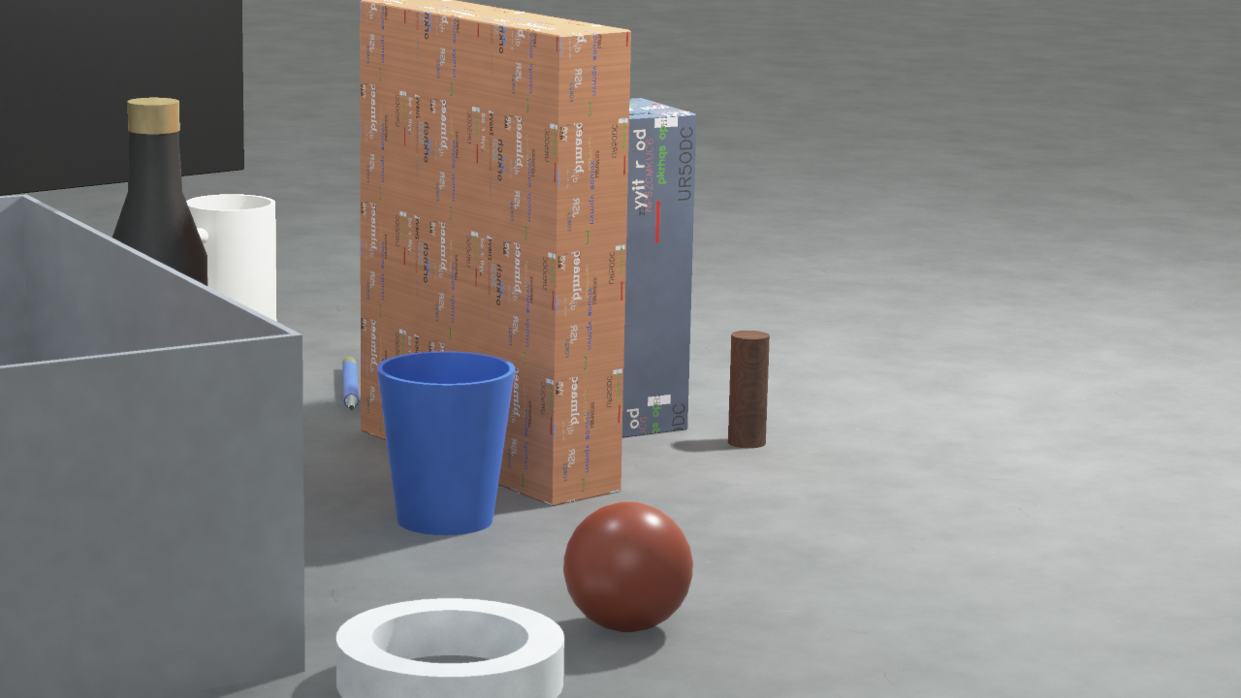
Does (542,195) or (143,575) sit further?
(542,195)

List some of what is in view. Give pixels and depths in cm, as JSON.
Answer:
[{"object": "cup", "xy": [445, 437], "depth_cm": 150.1}, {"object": "pen", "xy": [350, 382], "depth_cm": 181.5}]

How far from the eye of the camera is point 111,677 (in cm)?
125.4

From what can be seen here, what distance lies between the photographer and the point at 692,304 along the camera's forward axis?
211.5 cm

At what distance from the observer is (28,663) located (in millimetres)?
1230

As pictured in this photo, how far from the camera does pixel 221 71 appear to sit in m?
2.14

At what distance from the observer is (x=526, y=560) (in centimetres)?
148.1

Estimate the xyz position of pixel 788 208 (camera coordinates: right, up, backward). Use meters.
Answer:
(0.159, 0.133, -2.522)

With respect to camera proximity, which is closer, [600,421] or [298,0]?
[600,421]

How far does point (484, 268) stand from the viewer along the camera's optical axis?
1.60 meters

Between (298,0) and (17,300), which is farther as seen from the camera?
(298,0)

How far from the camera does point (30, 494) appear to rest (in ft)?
3.98

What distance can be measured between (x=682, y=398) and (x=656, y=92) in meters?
1.54

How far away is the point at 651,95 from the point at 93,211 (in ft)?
3.14

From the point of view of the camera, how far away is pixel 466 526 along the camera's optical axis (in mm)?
1525

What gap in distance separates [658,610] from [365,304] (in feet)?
1.43

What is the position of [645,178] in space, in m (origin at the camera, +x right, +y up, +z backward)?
(0.016, 0.108, -1.695)

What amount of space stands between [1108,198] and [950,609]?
126.6 centimetres
